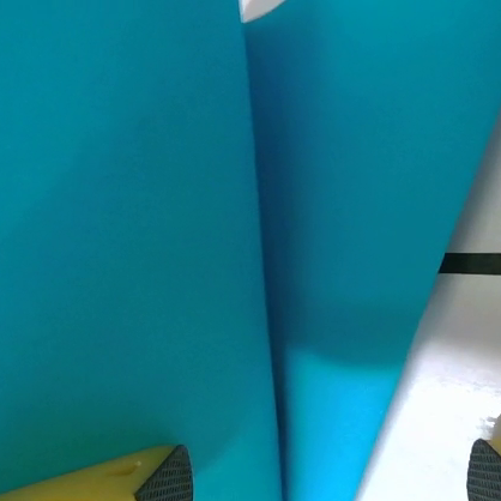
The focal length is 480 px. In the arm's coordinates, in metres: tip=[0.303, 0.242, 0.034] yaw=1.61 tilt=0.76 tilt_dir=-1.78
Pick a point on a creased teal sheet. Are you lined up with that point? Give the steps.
Creased teal sheet: pixel (376, 95)
Going straight down, the gripper lands at: (398, 418)
Offset right in the picture ≈ -0.004 m
Offset up in the picture ≈ 0.070 m
Picture right, in the arm's axes = (cos(yaw), sin(yaw)) = (cos(1.61), sin(1.61)) = (-0.039, 0.999)
Picture up, in the arm's axes = (-sin(yaw), cos(yaw)) = (-0.999, -0.039)
Move = offset right * picture right + offset up * picture up = -0.004 * (-0.039, 0.999) + 0.070 * (-0.999, -0.039) = (-0.070, -0.007) m
Goal = tip + move = (0.303, 0.242) + (-0.070, -0.007) = (0.233, 0.235) m
Length of the move = sqrt((-0.070)^2 + (-0.007)^2) = 0.070 m
Lined up (within 0.02 m)? 0.070 >= 0.02, so no
